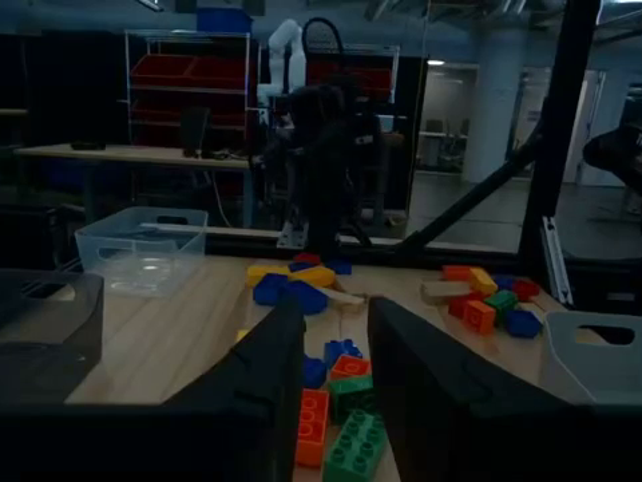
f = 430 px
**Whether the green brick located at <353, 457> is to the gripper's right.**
Yes

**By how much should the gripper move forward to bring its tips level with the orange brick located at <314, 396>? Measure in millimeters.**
205 mm

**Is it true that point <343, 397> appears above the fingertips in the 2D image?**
No

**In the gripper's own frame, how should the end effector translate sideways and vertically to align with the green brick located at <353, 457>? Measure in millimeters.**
Right 27 mm and down 192 mm

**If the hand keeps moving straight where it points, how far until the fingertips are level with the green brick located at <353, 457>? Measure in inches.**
5.6 in

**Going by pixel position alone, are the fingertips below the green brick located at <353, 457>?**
No

